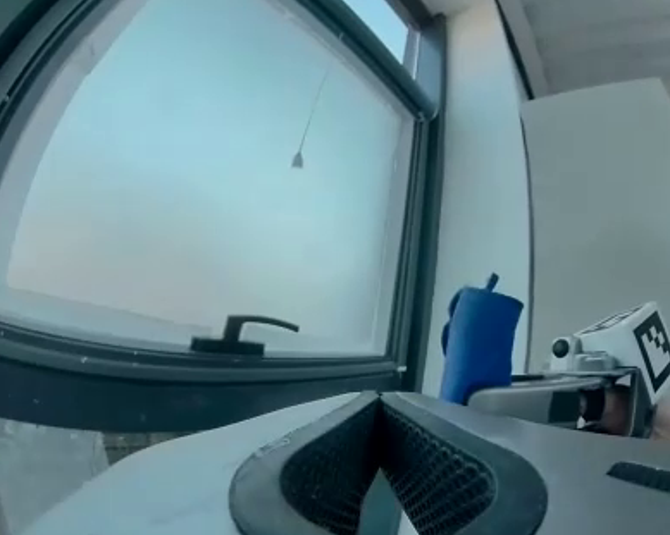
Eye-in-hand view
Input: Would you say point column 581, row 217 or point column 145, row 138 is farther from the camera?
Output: point column 581, row 217
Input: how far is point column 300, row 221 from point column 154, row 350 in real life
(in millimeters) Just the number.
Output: 355
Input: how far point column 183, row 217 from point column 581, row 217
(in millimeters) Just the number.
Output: 795
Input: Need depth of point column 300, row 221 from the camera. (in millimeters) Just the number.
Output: 547
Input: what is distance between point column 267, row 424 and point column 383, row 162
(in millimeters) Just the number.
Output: 762
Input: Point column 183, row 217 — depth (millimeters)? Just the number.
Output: 396
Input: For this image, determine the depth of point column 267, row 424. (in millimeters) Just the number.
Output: 79
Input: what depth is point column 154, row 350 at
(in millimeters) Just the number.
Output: 324
